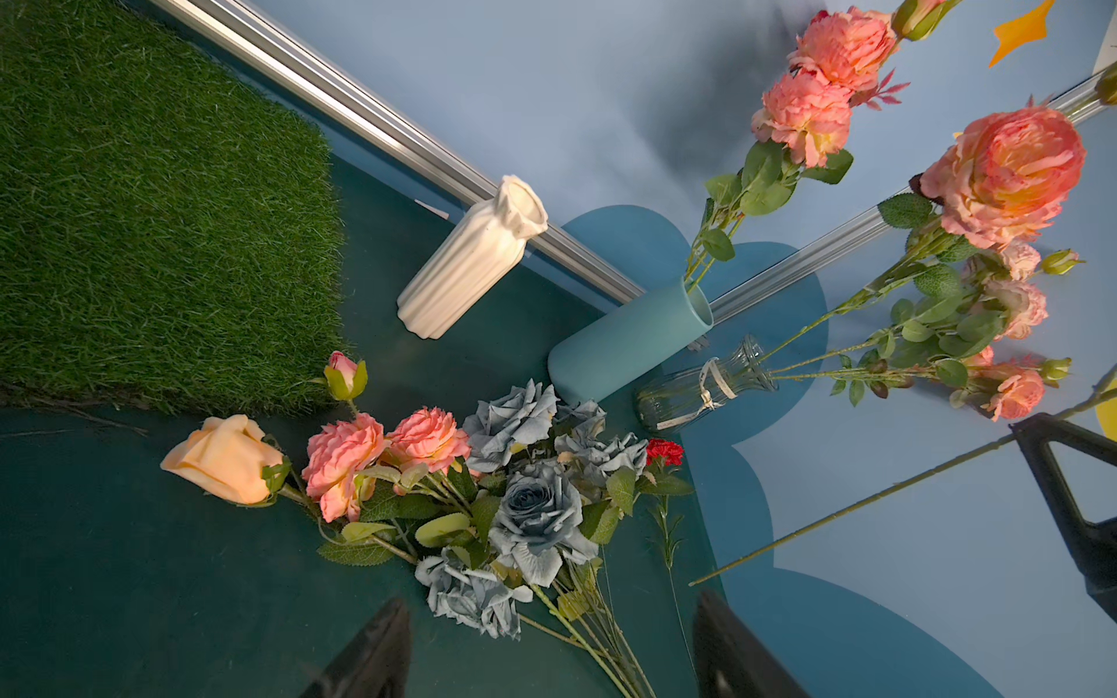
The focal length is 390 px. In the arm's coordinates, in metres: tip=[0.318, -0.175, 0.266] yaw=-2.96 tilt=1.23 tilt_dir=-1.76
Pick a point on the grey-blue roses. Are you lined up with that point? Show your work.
Grey-blue roses: at (532, 507)
Where the gripper would land if it went straight down: (265, 639)
Gap right in the image ≈ 0.131 m
Gap up in the image ≈ 0.083 m
Image right, in the arm's axes = (cos(yaw), sin(yaw)) = (cos(-2.96), sin(-2.96)) = (-0.984, -0.181)
Image up, in the arm's axes = (-sin(yaw), cos(yaw)) = (0.181, -0.984)
Move = gap right × image right + gap up × image up = 0.131 × (-0.984, -0.181) + 0.083 × (0.181, -0.984) = (-0.114, -0.105) m
Goal = tip + move = (0.318, -0.175) + (-0.114, -0.105) = (0.204, -0.280) m
Length of the move = √((-0.114)² + (-0.105)²) = 0.155 m
Lined up (within 0.02 m)? 0.155 ≥ 0.02, so no
